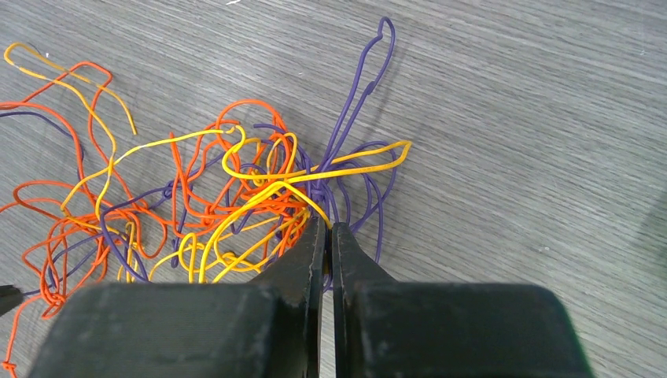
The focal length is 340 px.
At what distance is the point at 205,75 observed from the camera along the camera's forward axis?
0.691 feet

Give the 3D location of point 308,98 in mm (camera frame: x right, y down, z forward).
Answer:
(-15, -52, 194)

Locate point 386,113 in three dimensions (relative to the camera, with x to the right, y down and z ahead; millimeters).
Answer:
(27, -41, 183)

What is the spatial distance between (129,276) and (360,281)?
0.20m

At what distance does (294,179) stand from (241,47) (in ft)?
0.33

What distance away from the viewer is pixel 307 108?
0.19 m

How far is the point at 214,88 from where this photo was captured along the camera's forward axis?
0.686 ft

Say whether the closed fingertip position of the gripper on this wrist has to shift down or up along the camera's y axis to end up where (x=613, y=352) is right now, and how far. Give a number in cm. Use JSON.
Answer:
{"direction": "down", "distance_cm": 5.8}

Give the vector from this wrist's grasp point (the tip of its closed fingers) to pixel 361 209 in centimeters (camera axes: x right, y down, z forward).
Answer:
(1.7, -0.7, 3.7)

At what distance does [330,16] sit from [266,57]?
0.145 feet

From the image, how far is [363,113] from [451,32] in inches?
2.38

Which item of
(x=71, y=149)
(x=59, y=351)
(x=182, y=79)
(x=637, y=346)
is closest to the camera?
(x=59, y=351)

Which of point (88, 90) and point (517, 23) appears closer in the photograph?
point (517, 23)

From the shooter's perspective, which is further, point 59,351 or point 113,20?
point 113,20

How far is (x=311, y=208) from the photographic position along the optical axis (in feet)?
0.57

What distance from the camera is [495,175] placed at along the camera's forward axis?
0.555 ft

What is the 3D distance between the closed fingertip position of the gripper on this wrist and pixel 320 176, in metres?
0.03

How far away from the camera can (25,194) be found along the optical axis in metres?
0.25

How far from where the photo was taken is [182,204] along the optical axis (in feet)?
0.70

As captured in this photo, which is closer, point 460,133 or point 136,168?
point 460,133

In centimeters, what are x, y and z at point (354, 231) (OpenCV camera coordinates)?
(1.0, 2.2, 18.4)

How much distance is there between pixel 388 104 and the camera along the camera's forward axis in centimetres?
18.3

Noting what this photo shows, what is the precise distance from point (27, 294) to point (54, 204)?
0.07 metres

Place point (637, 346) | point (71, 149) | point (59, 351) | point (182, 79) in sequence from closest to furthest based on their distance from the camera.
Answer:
point (59, 351) → point (637, 346) → point (182, 79) → point (71, 149)

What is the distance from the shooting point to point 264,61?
0.658 ft

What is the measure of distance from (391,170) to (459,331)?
6.03 inches

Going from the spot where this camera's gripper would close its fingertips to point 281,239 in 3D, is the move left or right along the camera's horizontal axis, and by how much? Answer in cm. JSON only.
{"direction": "left", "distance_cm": 2.7}
